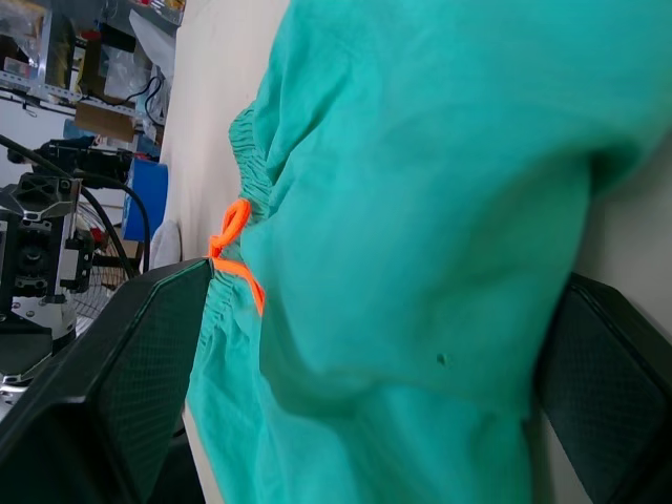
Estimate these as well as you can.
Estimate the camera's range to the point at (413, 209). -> About 70 mm.
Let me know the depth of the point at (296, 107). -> About 141 mm.
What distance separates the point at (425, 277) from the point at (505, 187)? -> About 20 mm.
